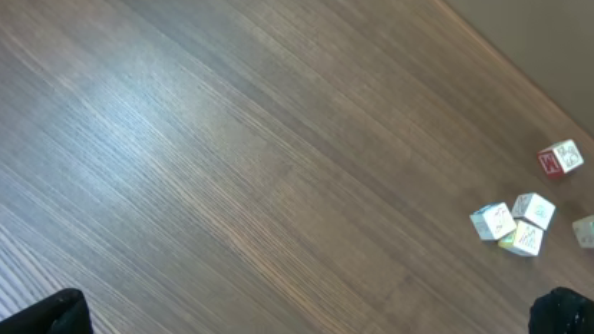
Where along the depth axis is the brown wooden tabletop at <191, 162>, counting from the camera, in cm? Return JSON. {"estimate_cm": 47.4}
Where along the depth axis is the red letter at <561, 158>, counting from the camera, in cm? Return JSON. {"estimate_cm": 51.1}
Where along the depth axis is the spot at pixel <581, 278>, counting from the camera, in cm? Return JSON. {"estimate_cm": 51.9}
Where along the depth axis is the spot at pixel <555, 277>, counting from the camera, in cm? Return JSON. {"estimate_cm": 51.4}
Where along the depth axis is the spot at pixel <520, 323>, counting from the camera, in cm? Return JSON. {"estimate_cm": 49.7}
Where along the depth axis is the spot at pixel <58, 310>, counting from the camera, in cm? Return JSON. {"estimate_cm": 8.7}
